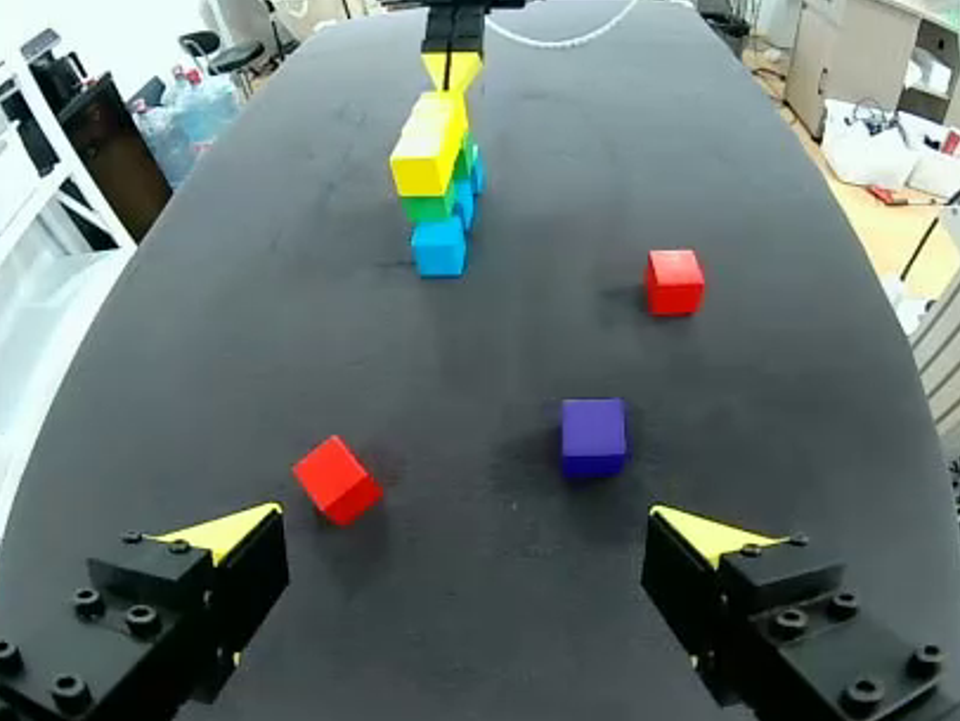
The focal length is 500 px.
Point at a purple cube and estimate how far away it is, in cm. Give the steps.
Location: (594, 440)
Endpoints: (593, 400), (593, 476)
Size in the image = 476 - 400 = 76 px
Actual size: about 3.8 cm
Depth = focal length * actual size / size in the image = 500 * 3.8 / 76 = 25.0 cm
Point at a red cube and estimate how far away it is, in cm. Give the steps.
Location: (332, 473)
Endpoints: (312, 453), (360, 512)
Size in the image = sqrt((360 - 312)^2 + (512 - 453)^2) = 76 px
Actual size: about 3.9 cm
Depth = focal length * actual size / size in the image = 500 * 3.9 / 76 = 25.7 cm
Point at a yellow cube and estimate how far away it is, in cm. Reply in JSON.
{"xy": [431, 138], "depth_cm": 30.0}
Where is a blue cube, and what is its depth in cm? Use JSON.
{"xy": [436, 239], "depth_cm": 32.6}
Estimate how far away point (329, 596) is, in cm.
22.4
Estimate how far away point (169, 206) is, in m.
0.475
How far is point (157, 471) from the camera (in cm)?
27.9
